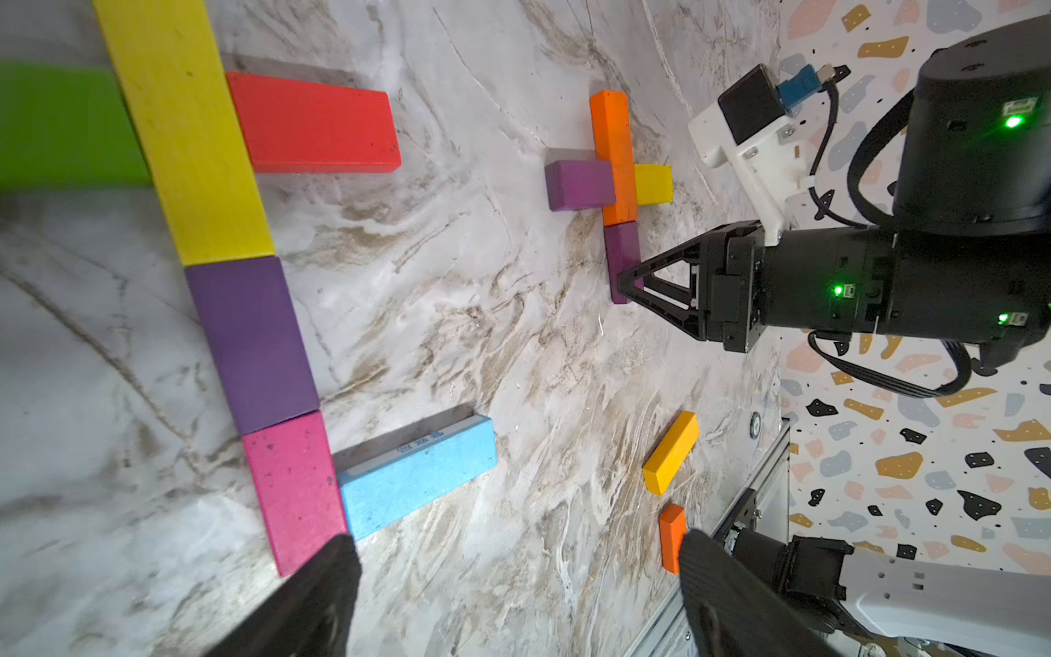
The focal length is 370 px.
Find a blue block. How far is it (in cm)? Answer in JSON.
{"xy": [392, 484], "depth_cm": 18.0}
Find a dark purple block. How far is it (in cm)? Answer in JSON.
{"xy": [238, 290], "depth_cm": 13.6}
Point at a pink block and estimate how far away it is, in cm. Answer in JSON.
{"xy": [290, 457], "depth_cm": 15.0}
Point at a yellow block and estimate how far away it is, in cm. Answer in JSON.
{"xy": [159, 33], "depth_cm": 11.9}
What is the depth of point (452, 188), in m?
0.21
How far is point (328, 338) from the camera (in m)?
0.17
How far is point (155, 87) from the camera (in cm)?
12.0
